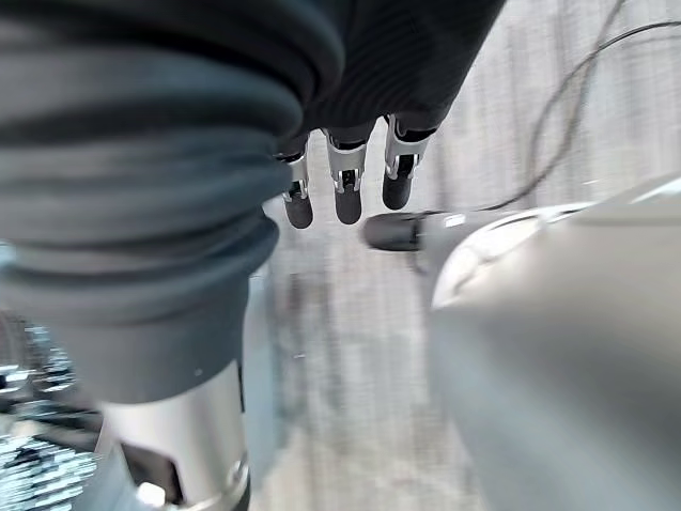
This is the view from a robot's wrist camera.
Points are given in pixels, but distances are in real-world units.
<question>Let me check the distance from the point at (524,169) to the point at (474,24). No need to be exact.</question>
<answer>564 mm.</answer>
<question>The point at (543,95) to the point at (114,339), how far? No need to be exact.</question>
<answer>670 mm.</answer>
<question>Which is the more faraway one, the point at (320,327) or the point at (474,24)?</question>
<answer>The point at (320,327).</answer>
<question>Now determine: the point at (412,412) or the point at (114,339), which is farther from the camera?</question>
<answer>The point at (412,412).</answer>
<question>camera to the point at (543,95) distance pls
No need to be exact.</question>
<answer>558 mm.</answer>
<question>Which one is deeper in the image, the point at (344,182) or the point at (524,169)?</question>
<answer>The point at (524,169).</answer>
